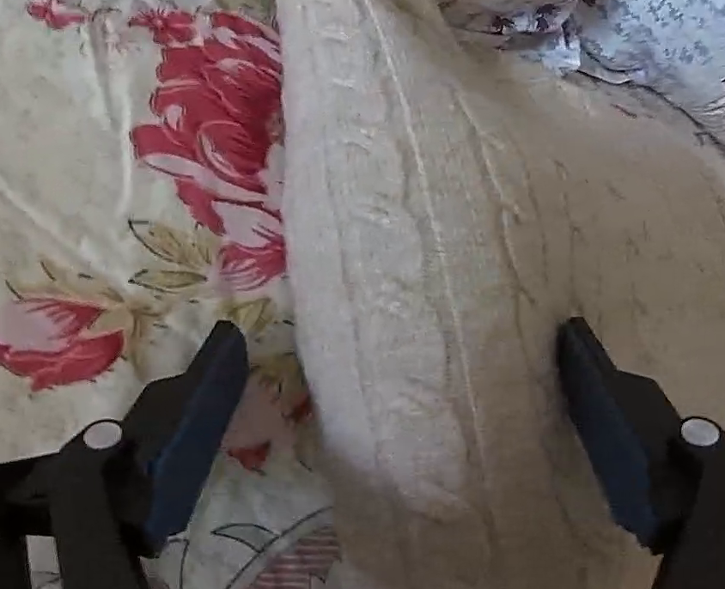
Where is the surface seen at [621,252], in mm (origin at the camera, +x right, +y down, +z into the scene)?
(74, -10, 139)

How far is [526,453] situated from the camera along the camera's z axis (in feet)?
0.30

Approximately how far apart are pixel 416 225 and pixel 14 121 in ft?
0.34

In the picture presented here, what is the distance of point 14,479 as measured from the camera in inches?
2.86

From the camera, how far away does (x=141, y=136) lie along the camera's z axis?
0.13 metres

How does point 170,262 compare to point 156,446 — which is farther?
point 170,262

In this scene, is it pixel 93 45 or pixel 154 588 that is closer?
pixel 154 588

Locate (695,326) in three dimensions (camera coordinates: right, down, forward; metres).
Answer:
(0.115, 0.016, 0.158)

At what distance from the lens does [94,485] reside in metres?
0.07

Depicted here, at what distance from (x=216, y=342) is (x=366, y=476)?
0.133 ft

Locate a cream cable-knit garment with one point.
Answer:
[404, 238]

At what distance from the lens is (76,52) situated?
0.12 metres

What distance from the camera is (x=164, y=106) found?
13.2 centimetres

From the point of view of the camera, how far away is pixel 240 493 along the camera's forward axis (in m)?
0.12

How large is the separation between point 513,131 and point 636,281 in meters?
0.06

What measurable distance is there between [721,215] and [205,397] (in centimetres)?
24.1

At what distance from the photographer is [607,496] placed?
82 millimetres

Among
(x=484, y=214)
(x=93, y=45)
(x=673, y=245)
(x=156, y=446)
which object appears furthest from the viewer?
(x=673, y=245)
